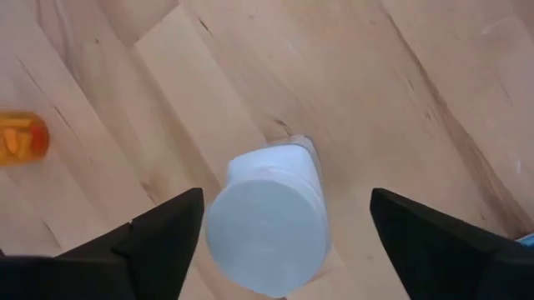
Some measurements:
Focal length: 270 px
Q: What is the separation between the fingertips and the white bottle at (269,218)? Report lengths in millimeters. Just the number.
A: 26
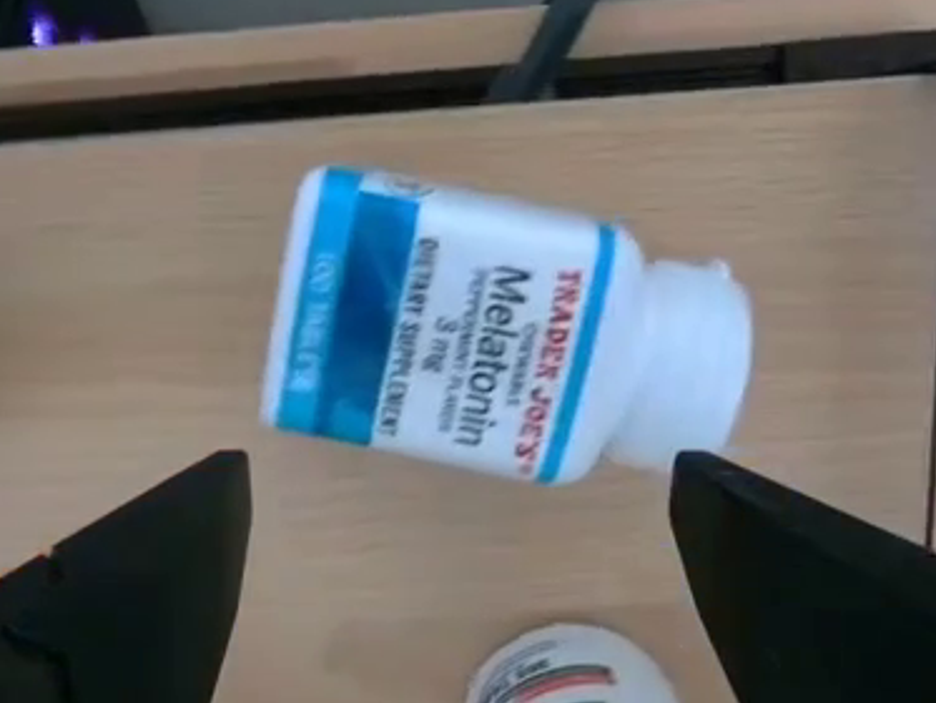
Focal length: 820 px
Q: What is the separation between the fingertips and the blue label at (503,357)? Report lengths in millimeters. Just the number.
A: 35
